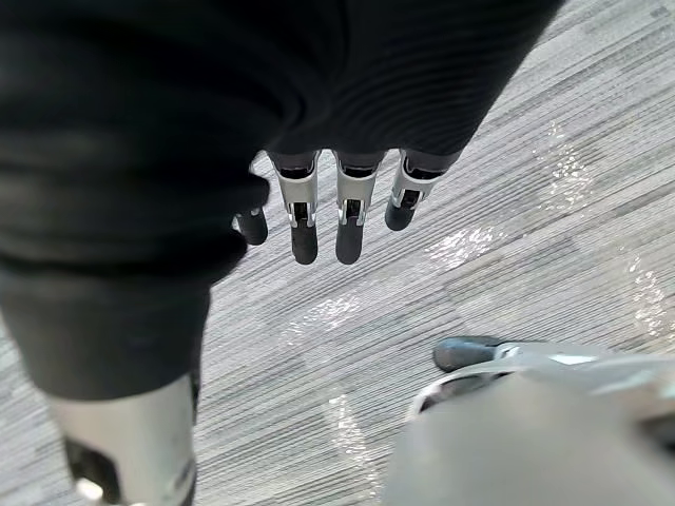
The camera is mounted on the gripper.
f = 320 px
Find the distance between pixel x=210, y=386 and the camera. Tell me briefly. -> Estimated at 68.8 cm.
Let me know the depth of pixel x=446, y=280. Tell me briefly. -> Maybe 54.1 cm.
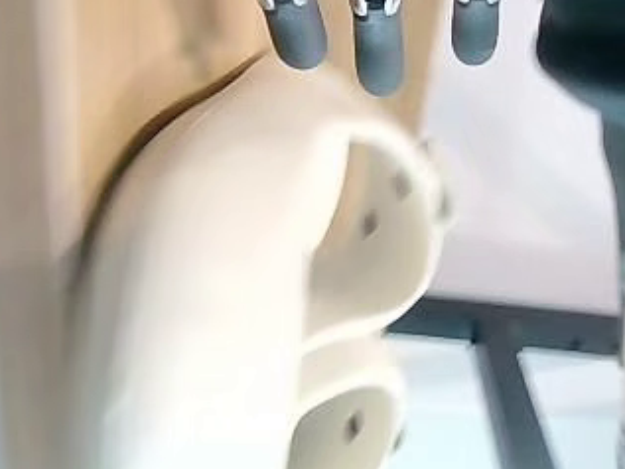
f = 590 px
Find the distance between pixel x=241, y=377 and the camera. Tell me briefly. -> Estimated at 10.7 cm.
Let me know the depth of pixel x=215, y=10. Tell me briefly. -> Maybe 11.7 cm.
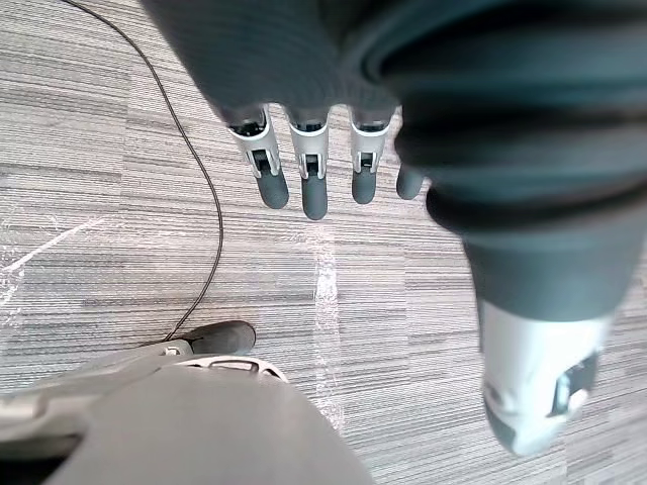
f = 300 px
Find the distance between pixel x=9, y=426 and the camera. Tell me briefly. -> Estimated at 12.1 cm.
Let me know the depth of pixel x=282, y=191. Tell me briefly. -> Maybe 17.2 cm.
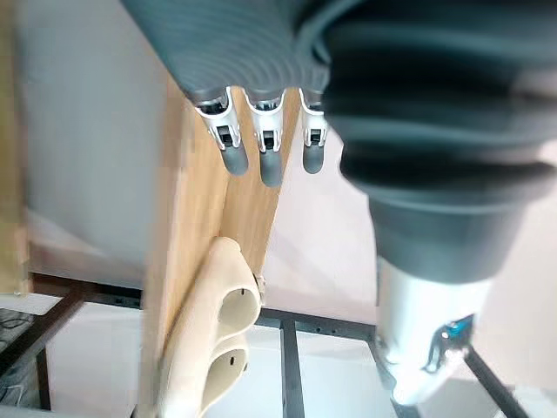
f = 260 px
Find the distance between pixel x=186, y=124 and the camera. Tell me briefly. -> Estimated at 12.3 cm.
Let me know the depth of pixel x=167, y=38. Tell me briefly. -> Maybe 6.2 cm.
